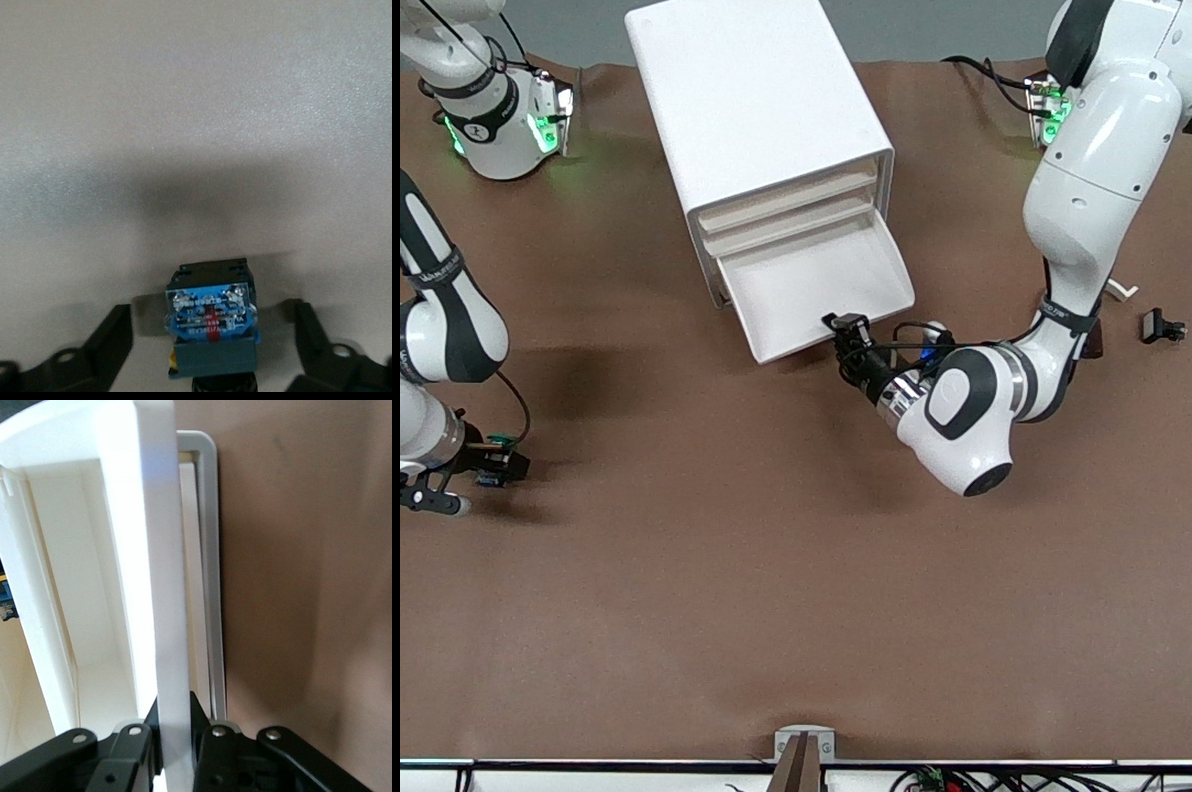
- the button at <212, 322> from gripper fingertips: 4 centimeters
